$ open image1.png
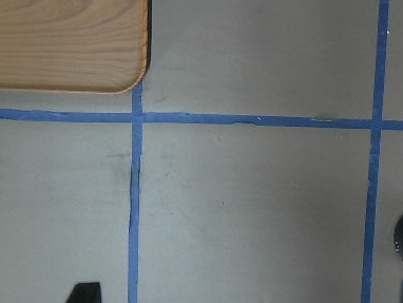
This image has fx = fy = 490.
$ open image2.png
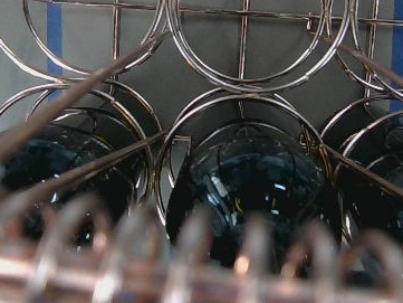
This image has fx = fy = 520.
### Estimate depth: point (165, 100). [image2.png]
358mm, roughly.

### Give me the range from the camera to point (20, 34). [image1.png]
Depth: 483mm.

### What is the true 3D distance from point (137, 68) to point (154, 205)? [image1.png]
I get 141mm.

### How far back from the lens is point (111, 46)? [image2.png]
353mm.

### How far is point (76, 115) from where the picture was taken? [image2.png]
About 237mm.

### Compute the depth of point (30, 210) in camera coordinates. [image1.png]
It's about 512mm away.

